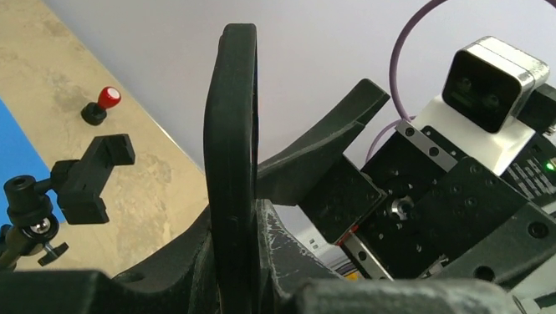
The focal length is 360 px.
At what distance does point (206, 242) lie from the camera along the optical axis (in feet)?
0.324

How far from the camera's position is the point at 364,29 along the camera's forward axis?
0.702m

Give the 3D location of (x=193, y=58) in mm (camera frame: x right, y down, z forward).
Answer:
(-188, -217, 781)

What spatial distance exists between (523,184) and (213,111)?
24.0 cm

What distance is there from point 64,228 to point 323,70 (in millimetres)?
549

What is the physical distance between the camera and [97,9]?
768 millimetres

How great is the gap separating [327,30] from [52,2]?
0.623 metres

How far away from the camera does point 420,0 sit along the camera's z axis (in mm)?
664

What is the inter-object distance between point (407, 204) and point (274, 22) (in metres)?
0.583

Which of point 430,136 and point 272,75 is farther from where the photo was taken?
point 272,75

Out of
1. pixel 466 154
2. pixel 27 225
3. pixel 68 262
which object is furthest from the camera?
pixel 68 262

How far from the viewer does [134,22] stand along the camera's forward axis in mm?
768

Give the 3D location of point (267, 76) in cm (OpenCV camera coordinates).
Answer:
(-2.5, -17.5, 77.3)

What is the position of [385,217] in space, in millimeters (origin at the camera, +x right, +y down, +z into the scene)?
(69, 39, 237)

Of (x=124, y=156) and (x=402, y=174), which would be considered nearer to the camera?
(x=402, y=174)

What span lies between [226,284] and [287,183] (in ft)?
0.408

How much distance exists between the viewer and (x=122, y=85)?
32.85 inches

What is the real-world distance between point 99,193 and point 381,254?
193mm

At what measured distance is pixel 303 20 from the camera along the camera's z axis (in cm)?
71.2

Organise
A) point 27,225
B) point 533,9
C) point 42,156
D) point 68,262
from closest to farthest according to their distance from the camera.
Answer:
point 27,225 < point 68,262 < point 42,156 < point 533,9

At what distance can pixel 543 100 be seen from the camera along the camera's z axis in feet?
0.631

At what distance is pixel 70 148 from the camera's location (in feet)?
1.906

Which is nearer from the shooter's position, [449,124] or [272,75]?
[449,124]
